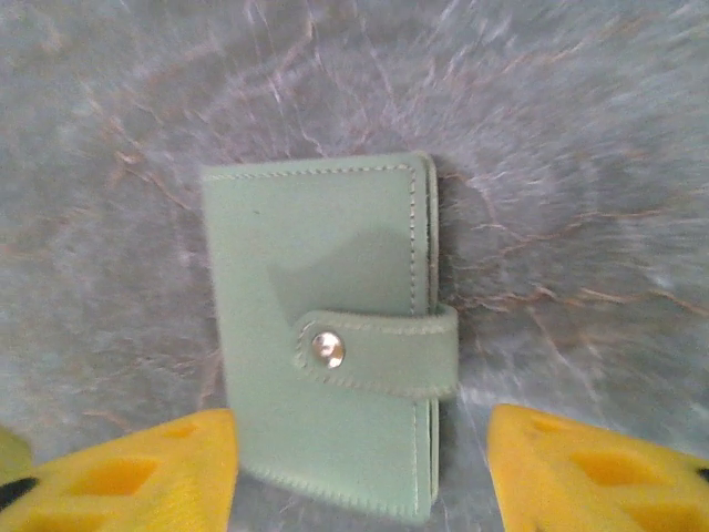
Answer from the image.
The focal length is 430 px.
Along the approach vector, what's the offset from the TCP to the card holder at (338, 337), in centimetres?
=> About 2.6 cm along the axis.
If I want the fingers aimed exactly at the card holder, how do I shift them without going forward, in centimetres?
=> The offset is 0.6 cm to the left and 0.4 cm up.
